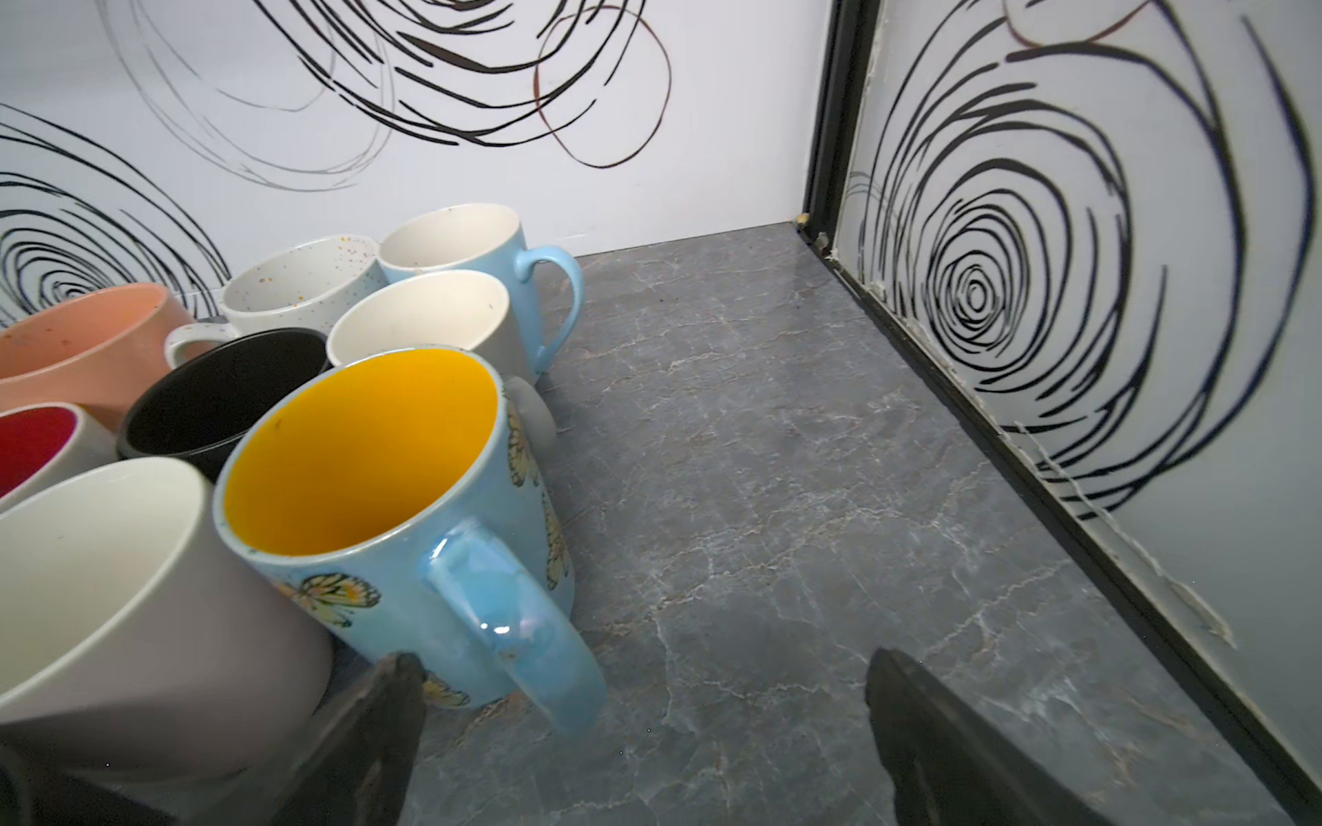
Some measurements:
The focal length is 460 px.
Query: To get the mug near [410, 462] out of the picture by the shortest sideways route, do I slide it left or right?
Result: Left.
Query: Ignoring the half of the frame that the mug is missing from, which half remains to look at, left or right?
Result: Left.
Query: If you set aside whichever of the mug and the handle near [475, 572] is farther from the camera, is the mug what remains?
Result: No.
